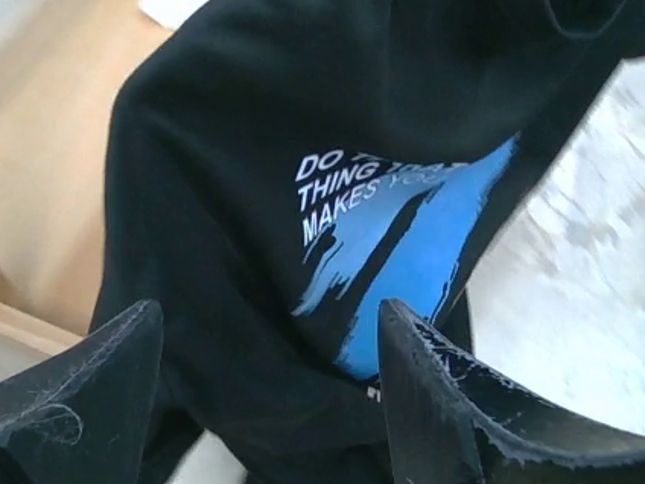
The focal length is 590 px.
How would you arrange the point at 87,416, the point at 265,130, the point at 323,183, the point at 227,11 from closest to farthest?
the point at 87,416
the point at 227,11
the point at 265,130
the point at 323,183

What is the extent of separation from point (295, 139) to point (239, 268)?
2.12 inches

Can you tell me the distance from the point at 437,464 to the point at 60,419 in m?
0.054

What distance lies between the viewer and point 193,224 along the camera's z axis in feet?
0.650

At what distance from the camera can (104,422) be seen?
0.329ft

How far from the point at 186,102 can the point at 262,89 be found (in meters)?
0.023

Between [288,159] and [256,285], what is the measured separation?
0.055 meters

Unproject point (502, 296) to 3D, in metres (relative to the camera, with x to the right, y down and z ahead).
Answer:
(0.141, 0.042, 0.469)

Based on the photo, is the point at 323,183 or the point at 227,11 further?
the point at 323,183

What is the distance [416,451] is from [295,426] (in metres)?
0.174

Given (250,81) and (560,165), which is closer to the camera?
(250,81)

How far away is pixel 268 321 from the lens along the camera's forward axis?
0.804ft

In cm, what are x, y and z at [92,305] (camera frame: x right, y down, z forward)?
(-16.5, 4.5, 42.1)

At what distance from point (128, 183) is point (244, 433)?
13.5 cm

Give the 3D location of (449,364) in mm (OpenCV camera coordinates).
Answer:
(21, 21, 102)

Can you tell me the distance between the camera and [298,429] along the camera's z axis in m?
0.271

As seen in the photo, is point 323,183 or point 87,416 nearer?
point 87,416

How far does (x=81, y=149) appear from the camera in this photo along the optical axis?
1.581 feet

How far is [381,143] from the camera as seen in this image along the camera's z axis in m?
0.221

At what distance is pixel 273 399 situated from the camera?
250 millimetres

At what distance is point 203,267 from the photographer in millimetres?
208

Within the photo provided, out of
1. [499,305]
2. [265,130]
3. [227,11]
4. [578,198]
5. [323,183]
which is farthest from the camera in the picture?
[578,198]

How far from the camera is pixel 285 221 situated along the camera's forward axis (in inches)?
8.78
